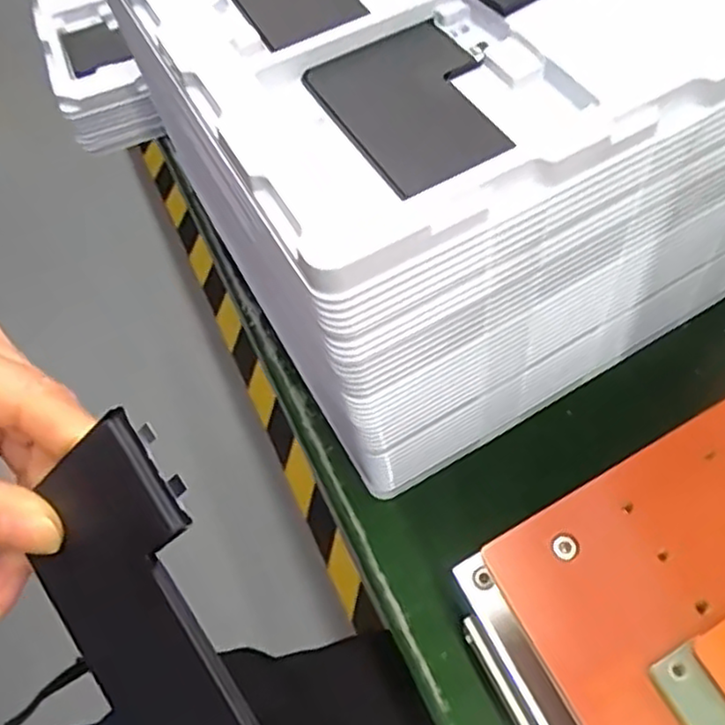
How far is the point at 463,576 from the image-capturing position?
0.301 m

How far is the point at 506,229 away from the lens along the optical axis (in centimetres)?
23.8

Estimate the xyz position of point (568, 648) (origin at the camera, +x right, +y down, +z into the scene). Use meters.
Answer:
(0.072, 0.097, 0.240)

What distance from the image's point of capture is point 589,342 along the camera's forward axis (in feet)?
1.160

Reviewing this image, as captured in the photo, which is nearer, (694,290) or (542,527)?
(542,527)

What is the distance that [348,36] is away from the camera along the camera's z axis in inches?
10.77

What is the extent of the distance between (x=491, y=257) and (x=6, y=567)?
184 mm

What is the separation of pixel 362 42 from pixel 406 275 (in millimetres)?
114

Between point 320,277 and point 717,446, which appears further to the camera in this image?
point 717,446

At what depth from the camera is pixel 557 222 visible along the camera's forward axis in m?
0.250

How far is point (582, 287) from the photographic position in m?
0.303

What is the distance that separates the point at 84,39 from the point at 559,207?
0.536 metres

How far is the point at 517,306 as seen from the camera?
28.5 cm

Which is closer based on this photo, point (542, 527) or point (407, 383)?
point (542, 527)

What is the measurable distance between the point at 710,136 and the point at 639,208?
3.9 cm

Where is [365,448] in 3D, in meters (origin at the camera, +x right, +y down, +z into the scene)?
(0.003, 0.039, 0.326)

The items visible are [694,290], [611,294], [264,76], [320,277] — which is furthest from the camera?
[694,290]

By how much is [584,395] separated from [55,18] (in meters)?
0.543

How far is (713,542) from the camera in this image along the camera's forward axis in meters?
0.246

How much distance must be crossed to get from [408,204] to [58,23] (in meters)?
0.532

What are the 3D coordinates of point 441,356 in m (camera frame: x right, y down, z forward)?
(0.034, -0.003, 0.288)

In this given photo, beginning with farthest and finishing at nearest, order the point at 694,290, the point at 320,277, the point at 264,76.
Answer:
1. the point at 694,290
2. the point at 264,76
3. the point at 320,277

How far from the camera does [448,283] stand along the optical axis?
248 mm
